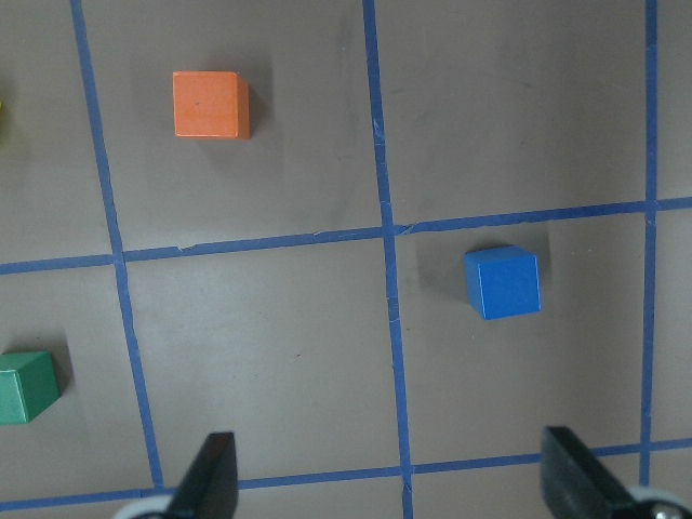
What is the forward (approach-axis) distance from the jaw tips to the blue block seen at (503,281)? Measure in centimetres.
25.4 centimetres ahead.
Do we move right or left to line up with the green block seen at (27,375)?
Easy: left.
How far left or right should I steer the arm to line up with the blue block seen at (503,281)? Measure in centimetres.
For the blue block seen at (503,281): 11.4 centimetres right.
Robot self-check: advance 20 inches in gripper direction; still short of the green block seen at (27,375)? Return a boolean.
False
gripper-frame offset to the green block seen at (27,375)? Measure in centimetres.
In the end effector's own frame, reaching the green block seen at (27,375) takes a move of 29.1 centimetres left, 7.3 centimetres down and 26.7 centimetres forward.
